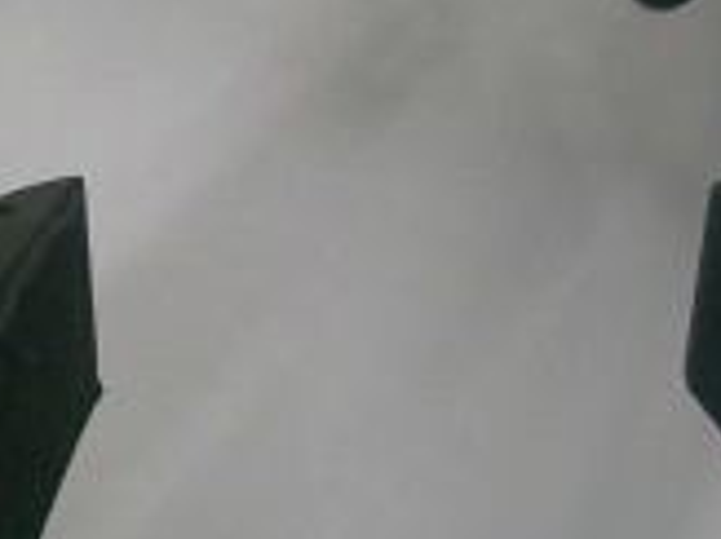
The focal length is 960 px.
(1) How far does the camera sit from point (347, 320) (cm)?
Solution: 20 centimetres
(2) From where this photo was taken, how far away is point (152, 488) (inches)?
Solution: 7 inches
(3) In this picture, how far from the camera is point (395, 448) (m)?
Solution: 0.19 metres
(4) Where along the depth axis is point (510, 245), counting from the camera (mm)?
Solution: 231 millimetres
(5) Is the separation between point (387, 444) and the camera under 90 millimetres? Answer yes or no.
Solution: no
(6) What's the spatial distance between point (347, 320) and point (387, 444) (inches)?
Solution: 1 inch
